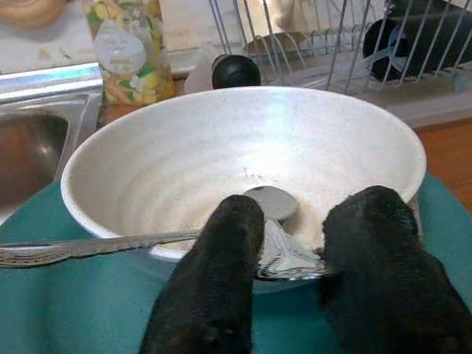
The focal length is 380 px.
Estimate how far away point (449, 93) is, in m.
0.384
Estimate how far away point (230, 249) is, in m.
0.077
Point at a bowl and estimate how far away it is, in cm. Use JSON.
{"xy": [155, 171], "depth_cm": 22.1}
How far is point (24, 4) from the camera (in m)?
0.470
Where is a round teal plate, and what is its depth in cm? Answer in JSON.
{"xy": [51, 334], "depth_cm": 16.3}
